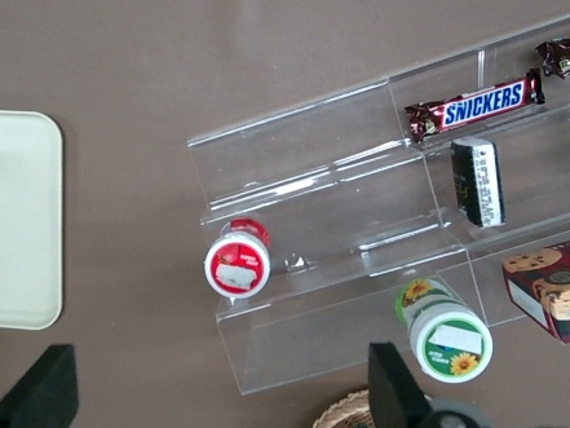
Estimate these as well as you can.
Can you tell if point (455,141) is more than 80 cm away from the camera?
A: Yes
B: No
Answer: B: No
which is nearer, point (546,237) or point (445,334)
A: point (445,334)
B: point (546,237)
Answer: A: point (445,334)
What depth would a depth sensor at the camera report for point (96,385)?
A: 106.5 cm
B: 63.8 cm
Answer: B: 63.8 cm
what is distance of point (73,118) to the camera
A: 57.5 cm
B: 117.6 cm
Answer: A: 57.5 cm
Work out how far point (198,261) is from point (96,385).
A: 39.2 cm
B: 20.3 cm
C: 75.7 cm
Answer: B: 20.3 cm
In three-dimensional space, how far apart are point (455,141) and point (73,118)?
A: 41.6 cm
B: 169.9 cm
C: 84.1 cm
Answer: A: 41.6 cm
Please report the distance between the lens and point (206,122).
A: 26.0 cm
B: 57.2 cm
C: 276.5 cm
D: 125.8 cm
Answer: B: 57.2 cm
Less than 140 cm between the lens and point (198,261)?
A: No
B: Yes
Answer: B: Yes
